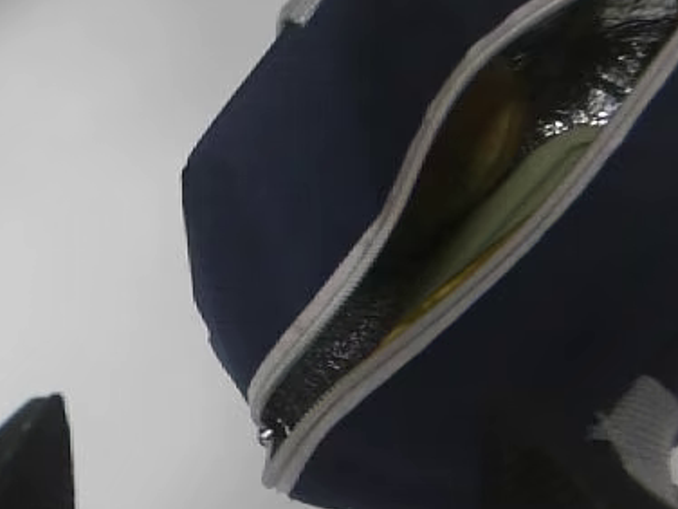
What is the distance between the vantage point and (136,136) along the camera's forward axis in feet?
1.549

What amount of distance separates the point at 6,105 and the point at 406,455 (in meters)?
0.351

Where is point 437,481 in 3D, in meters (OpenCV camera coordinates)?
(0.025, 0.059, 0.231)

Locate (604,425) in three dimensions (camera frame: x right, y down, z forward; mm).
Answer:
(63, 40, 215)

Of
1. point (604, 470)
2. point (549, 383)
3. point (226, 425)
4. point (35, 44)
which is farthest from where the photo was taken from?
point (35, 44)

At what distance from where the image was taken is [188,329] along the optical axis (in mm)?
431

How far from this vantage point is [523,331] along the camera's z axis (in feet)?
0.751

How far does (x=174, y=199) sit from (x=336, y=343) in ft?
0.760

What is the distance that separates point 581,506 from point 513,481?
0.62 inches

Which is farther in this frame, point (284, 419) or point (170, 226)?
point (170, 226)

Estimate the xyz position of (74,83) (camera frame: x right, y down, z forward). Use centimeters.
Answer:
(-14.7, -9.5, 48.6)

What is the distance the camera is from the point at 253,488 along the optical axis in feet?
1.321

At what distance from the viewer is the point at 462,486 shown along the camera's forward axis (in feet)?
0.754

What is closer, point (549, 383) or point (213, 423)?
point (549, 383)

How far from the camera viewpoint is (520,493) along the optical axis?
0.102 metres

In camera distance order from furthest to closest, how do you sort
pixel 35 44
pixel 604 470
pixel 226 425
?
pixel 35 44 → pixel 226 425 → pixel 604 470

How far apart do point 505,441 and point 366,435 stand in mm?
130

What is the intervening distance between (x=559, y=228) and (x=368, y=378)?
64 millimetres

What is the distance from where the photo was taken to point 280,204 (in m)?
0.238

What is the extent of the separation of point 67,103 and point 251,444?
0.709ft

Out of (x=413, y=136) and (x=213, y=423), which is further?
(x=213, y=423)

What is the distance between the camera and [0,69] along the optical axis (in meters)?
0.492

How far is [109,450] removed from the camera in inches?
16.20
